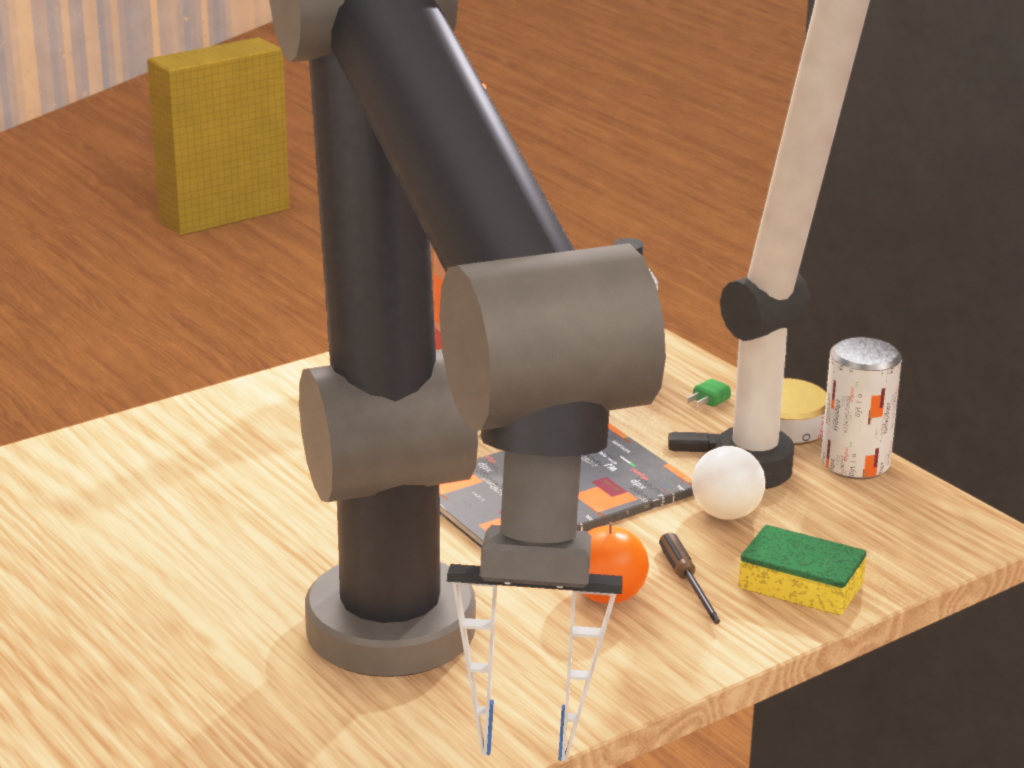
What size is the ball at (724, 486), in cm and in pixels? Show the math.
True span ~ 6.5 cm
Edge pixels: (703, 508), (754, 457)
Span in pixels = sqrt((754 - 703)**2 + (508 - 457)**2) = 72 px
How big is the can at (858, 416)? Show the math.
True span ~ 13.4 cm
Edge pixels: (852, 478), (867, 338)
Span in pixels = sqrt((867 - 852)**2 + (478 - 338)**2) = 141 px
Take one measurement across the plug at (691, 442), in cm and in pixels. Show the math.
True span ~ 4.6 cm
Edge pixels: (668, 442), (715, 442)
Span in pixels = 715 - 668 = 47 px
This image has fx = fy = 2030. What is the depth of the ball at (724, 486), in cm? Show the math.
Depth = focal length * true span / span in pixels = 2030 * 6.5 / 72 = 183.3 cm
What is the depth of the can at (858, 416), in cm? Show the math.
Depth = focal length * true span / span in pixels = 2030 * 13.4 / 141 = 192.9 cm
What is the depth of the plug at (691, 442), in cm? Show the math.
Depth = focal length * true span / span in pixels = 2030 * 4.6 / 47 = 198.7 cm
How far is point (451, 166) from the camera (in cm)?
133.8
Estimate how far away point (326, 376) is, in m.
1.56
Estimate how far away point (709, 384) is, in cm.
206.6
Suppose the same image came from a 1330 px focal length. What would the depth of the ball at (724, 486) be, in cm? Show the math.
Depth = focal length * true span / span in pixels = 1330 * 6.5 / 72 = 120.1 cm
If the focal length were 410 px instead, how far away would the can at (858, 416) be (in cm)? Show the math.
Depth = focal length * true span / span in pixels = 410 * 13.4 / 141 = 39.0 cm
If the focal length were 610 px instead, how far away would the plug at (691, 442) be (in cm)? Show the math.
Depth = focal length * true span / span in pixels = 610 * 4.6 / 47 = 59.7 cm
